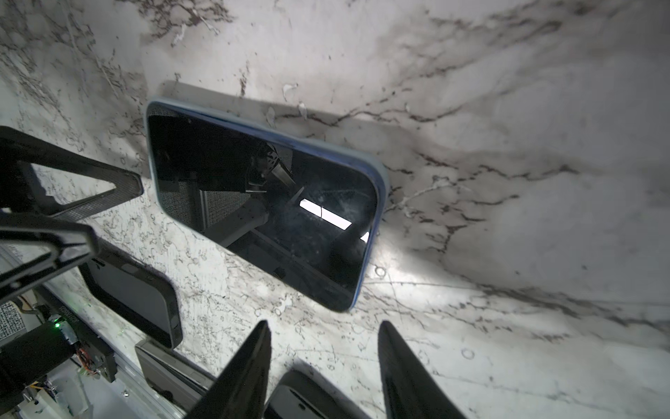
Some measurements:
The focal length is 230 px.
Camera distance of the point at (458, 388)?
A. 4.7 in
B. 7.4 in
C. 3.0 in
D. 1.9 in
A.
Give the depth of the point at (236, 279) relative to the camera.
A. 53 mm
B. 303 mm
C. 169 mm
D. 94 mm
C.
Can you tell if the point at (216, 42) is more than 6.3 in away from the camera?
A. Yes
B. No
B.
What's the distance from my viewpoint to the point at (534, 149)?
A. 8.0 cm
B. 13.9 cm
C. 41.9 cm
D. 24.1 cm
A.
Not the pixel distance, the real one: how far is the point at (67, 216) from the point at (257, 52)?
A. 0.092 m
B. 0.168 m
B.
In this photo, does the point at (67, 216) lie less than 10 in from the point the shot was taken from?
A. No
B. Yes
B.
